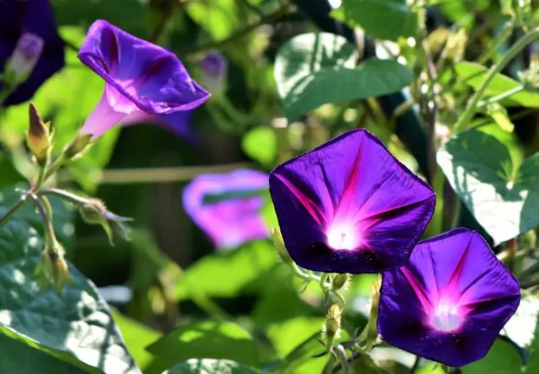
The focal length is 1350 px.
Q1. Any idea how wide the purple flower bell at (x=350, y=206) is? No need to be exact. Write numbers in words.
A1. five centimetres

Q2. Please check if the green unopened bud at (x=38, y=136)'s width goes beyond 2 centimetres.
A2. no

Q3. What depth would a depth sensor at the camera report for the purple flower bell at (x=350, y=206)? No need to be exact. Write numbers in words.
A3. forty-five centimetres

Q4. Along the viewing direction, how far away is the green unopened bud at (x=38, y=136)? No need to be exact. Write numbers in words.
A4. forty-nine centimetres

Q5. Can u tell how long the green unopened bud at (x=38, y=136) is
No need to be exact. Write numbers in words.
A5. two centimetres

